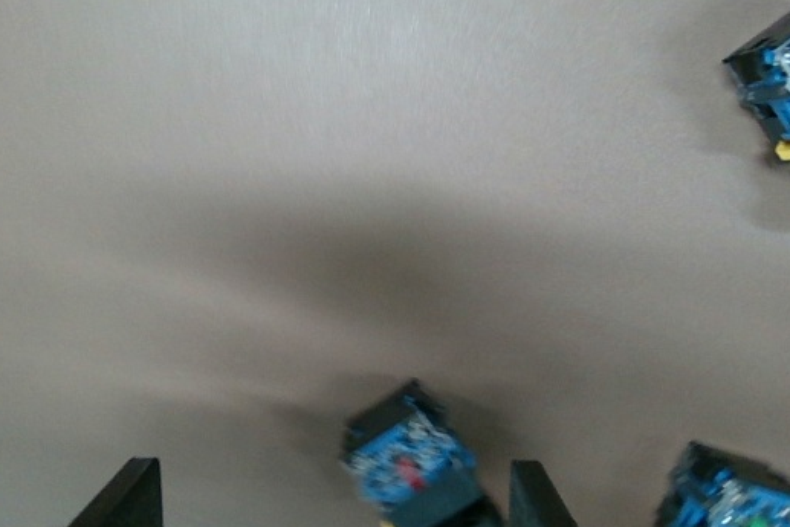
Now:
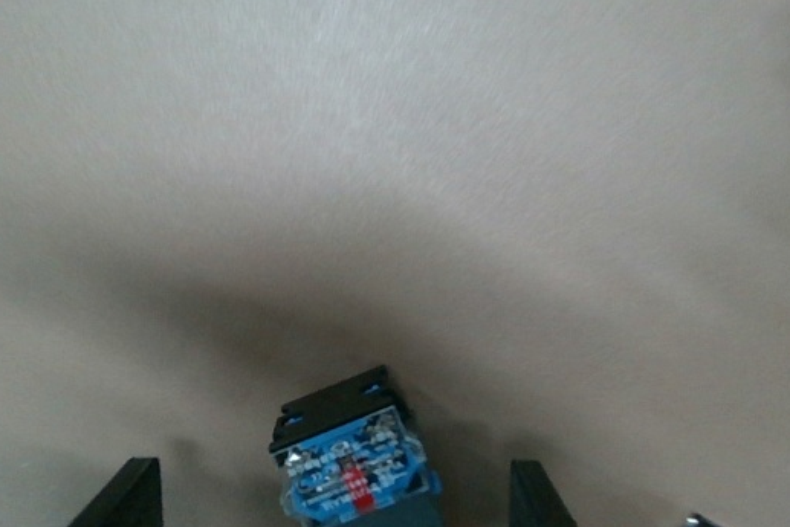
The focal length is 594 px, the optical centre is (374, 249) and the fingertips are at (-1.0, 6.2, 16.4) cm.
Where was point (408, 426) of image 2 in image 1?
[437, 424]
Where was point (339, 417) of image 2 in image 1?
[385, 425]
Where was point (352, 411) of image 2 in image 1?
[393, 419]
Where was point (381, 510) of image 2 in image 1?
[431, 488]
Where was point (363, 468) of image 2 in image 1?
[411, 460]
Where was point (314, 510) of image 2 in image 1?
[382, 495]
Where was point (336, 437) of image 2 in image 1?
[386, 442]
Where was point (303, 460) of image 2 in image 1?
[366, 462]
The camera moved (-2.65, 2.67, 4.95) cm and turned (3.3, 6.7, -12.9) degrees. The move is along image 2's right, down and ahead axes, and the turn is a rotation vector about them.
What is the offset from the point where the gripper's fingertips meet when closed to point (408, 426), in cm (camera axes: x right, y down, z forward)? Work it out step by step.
Same point in image 1: (437, 424)
Lens distortion: small
With the camera's turn undone = (437, 424) rotated by (-3.3, -6.7, 12.9) degrees = (323, 463)
Shift in x = 323 - 408 = -85 px
Pixels from centre = 323 - 374 = -51 px
Depth = (focal length · move right - pixels from centre · move ahead) / shift = (594 · (-2.65) - (-51) · 4.95) / (-85) = (-1574.1 - (-252.45)) / (-85) = -1321.65 / (-85) = 15.5 cm
Right of the camera = (x - centre x) · depth / focal length = (408 - 374) · 15.5 / 594 = 0.9 cm
Down from the camera = (y - centre y) · depth / focal length = (426 - 249) · 15.5 / 594 = 4.6 cm
From the fingertips = (right, down, depth) - fingertips = (0.9, 4.6, 15.5) - (-1.0, 6.2, 16.4) = (1.9, -1.6, -0.9) cm
If I closed now, would that point be between the fingertips? maybe
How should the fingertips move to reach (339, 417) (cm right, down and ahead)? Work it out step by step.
Same point in image 1: (385, 425)
Lens distortion: small
With the camera's turn undone = (385, 425) rotated by (-3.3, -6.7, 12.9) degrees = (271, 454)
Shift in x = 271 - 339 = -68 px
Pixels from centre = 271 - 374 = -103 px
Depth = (focal length · move right - pixels from centre · move ahead) / shift = (594 · (-2.65) - (-103) · 4.95) / (-68) = (-1574.1 - (-509.85)) / (-68) = -1064.25 / (-68) = 15.7 cm
Right of the camera = (x - centre x) · depth / focal length = (339 - 374) · 15.7 / 594 = -0.9 cm
Down from the camera = (y - centre y) · depth / focal length = (417 - 249) · 15.7 / 594 = 4.4 cm
From the fingertips = (right, down, depth) - fingertips = (-0.9, 4.4, 15.7) - (-1.0, 6.2, 16.4) = (0.1, -1.8, -0.7) cm
If I closed now, would that point be between the fingertips? no
